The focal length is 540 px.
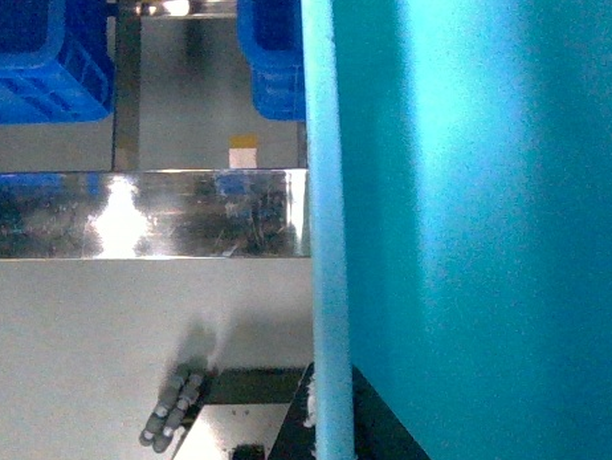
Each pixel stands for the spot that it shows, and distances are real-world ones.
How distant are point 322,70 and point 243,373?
0.886m

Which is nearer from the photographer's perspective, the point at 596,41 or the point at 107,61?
the point at 596,41

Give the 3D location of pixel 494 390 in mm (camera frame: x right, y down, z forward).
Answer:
(56, 48, 159)

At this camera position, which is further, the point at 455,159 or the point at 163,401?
the point at 163,401

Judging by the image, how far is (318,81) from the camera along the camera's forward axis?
0.236 feet

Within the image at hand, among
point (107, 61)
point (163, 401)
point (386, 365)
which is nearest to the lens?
point (386, 365)

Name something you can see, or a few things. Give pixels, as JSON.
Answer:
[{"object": "bright steel rail", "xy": [96, 212]}]

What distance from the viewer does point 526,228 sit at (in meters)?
0.170

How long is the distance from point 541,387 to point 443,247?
2.02 inches

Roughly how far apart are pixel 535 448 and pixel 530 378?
0.020 metres

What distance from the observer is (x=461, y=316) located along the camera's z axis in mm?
162

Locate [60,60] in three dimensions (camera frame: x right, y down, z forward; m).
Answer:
(-0.217, -0.150, 0.470)

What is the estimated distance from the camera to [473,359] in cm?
16.0

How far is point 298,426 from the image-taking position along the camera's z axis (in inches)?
2.94

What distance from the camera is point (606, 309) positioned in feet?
0.552

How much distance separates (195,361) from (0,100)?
0.556 m

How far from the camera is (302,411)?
0.253ft

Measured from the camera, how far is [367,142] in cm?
16.8
